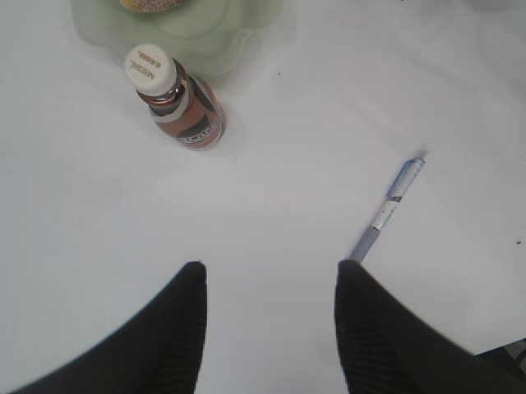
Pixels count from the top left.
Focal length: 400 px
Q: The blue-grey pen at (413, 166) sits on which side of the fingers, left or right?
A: right
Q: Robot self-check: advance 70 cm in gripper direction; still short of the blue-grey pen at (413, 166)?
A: no
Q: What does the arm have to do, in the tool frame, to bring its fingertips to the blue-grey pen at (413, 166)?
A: 14.6 cm right / 5.6 cm down / 28.5 cm forward
